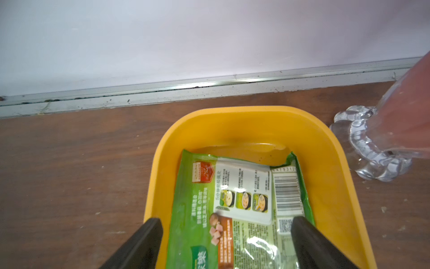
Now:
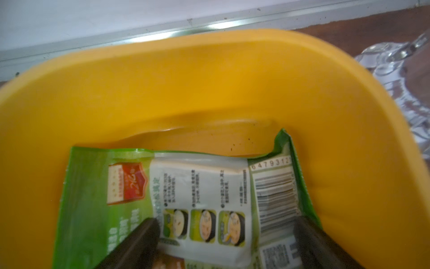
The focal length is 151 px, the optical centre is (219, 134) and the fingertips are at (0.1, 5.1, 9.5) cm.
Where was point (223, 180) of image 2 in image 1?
[256, 175]
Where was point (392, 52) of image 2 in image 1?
[363, 113]
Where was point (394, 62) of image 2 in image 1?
[363, 119]
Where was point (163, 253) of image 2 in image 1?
[219, 215]
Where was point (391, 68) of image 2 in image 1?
[359, 123]
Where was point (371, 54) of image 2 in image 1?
[351, 113]
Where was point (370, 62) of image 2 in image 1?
[351, 118]
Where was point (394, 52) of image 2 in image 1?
[364, 114]
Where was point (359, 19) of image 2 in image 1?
[348, 86]
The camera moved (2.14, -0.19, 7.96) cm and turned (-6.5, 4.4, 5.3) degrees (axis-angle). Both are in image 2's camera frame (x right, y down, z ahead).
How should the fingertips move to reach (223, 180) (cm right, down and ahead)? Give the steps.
Match in image 1: (256, 175)
Lens distortion: small, but non-square pixels can throw off triangulation
Depth by eye ~ 9.6 cm
Right of the camera ~ 0.3 cm
Down from the camera ~ 2.7 cm
Offset = (right, down, depth) - fingertips = (0.3, 2.7, 9.6) - (0.1, 5.1, 9.5) = (0.2, -2.4, 0.1) cm
Would the fingertips close on that exact spot? no
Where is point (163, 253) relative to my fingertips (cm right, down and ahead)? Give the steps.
Match in image 1: (219, 215)
Lens distortion: small
Corrected for the turn = (219, 215) rotated by (6.5, -4.4, -5.3) degrees = (214, 194)
Disparity in y = 194 - 253 = -59 px
Pixels from centre = 194 - 134 = 60 px
Depth = (focal length * move down - pixels from centre * move ahead) / disparity = (151 * (-0.19) - 60 * 7.96) / (-59) = (-28.69 - 477.6) / (-59) = -506.29 / (-59) = 8.6 cm
Right of the camera ~ -3.2 cm
Down from the camera ~ 6.3 cm
Offset = (right, down, depth) - fingertips = (-3.2, 6.3, 8.6) - (0.1, 5.1, 9.5) = (-3.3, 1.2, -0.9) cm
Would the fingertips close on that exact spot? maybe
